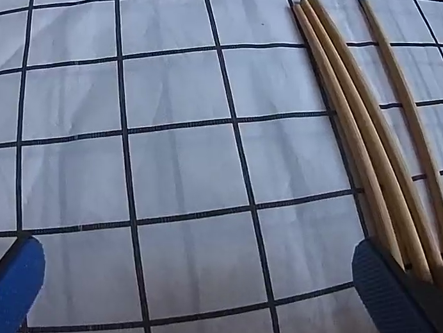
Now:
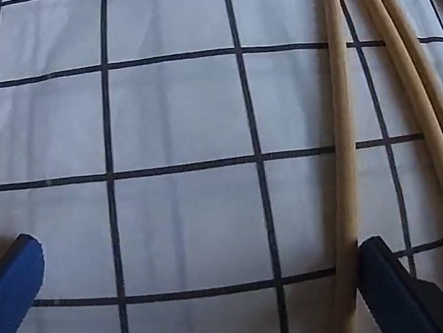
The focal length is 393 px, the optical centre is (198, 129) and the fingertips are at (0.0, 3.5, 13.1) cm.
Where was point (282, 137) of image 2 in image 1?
[272, 190]
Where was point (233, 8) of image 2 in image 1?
[230, 83]
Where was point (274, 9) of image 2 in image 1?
[263, 85]
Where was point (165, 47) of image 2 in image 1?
[175, 116]
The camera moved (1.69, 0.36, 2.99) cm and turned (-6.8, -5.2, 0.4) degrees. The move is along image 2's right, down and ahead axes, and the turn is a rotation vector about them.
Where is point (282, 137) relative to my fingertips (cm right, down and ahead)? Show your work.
Match in image 1: (272, 190)
Lens distortion: small
Corrected for the turn = (272, 190) rotated by (6.8, 5.2, -0.4) degrees = (309, 143)
Shift in x = 309 - 282 = 27 px
Pixels from centre = 309 - 198 = 111 px
Depth = (focal length * move right - pixels from centre * move ahead) / shift = (393 * 1.69 - 111 * 2.99) / 27 = (664.17 - 331.89) / 27 = 332.28 / 27 = 12.3 cm
Right of the camera = (x - centre x) * depth / focal length = (282 - 198) * 12.3 / 393 = 2.6 cm
Down from the camera = (y - centre y) * depth / focal length = (137 - 129) * 12.3 / 393 = 0.3 cm
Offset = (right, down, depth) - fingertips = (2.6, 0.3, 12.3) - (0.0, 3.5, 13.1) = (2.6, -3.2, -0.8) cm
Between the fingers? no
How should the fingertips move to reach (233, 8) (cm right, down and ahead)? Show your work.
Match in image 1: (230, 83)
Lens distortion: small
Corrected for the turn = (230, 83) rotated by (6.8, 5.2, -0.4) degrees = (267, 34)
Shift in x = 267 - 233 = 34 px
Pixels from centre = 267 - 198 = 69 px
Depth = (focal length * move right - pixels from centre * move ahead) / shift = (393 * 1.69 - 69 * 2.99) / 34 = (664.17 - 206.31) / 34 = 457.86 / 34 = 13.5 cm
Right of the camera: about 1.3 cm
Down from the camera: about -4.3 cm
Offset = (right, down, depth) - fingertips = (1.3, -4.3, 13.5) - (0.0, 3.5, 13.1) = (1.3, -7.8, 0.4) cm
Between the fingers? no
